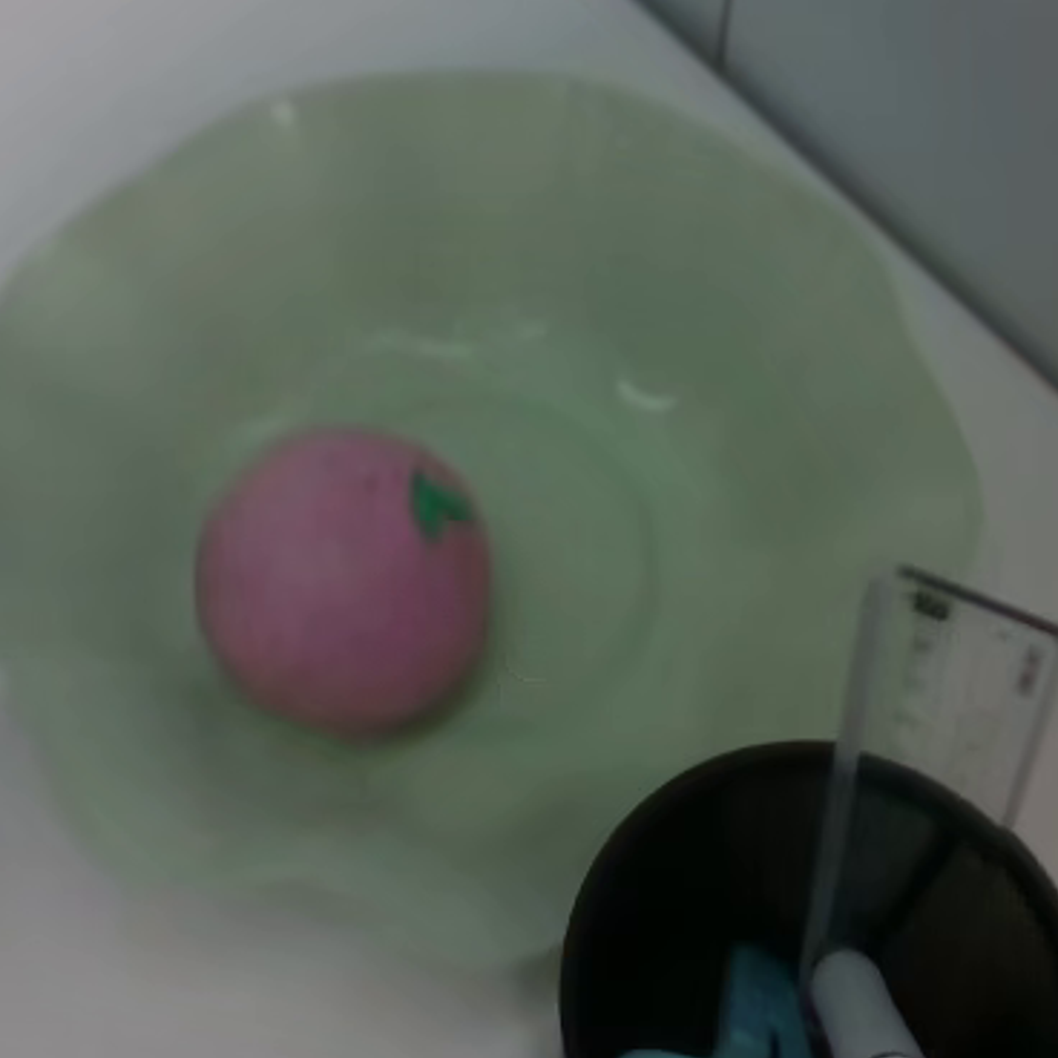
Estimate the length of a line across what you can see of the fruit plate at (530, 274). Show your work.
Real size ≈ 21.3 cm
Edges: (53, 781), (822, 195)
Size in pixels = √((822 - 53)² + (781 - 195)²) = 967 px
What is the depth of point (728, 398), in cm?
42.4
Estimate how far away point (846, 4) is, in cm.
43.9
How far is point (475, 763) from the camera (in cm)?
39.0
